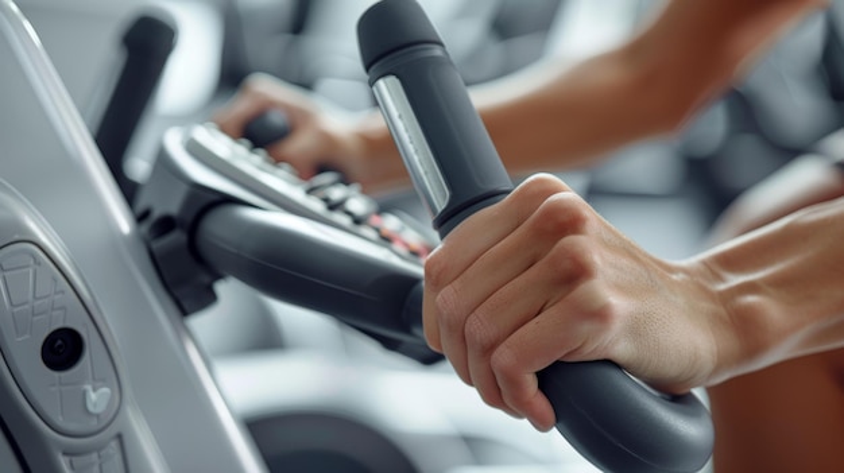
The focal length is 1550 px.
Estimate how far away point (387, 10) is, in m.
0.731
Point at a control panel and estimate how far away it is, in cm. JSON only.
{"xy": [308, 192], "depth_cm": 86.4}
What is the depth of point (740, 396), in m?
1.131
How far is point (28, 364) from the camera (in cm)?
74.4
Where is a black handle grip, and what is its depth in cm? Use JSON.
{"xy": [134, 90], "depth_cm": 95.4}
